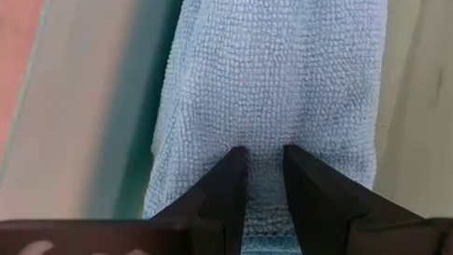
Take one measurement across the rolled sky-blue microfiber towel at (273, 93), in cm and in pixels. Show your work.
Real span ≈ 7.5 cm
Edge pixels: (164, 79), (377, 107)
Span in pixels = √((377 − 164)² + (107 − 79)²) = 215 px
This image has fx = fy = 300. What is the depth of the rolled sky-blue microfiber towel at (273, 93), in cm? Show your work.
Distance = focal length × real span ÷ span in pixels = 300 × 7.5 ÷ 215 = 10.5 cm
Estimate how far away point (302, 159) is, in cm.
9.1
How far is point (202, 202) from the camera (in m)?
0.07
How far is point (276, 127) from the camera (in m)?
0.10
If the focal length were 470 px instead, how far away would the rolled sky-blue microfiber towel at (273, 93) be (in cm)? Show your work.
Distance = focal length × real span ÷ span in pixels = 470 × 7.5 ÷ 215 = 16.4 cm
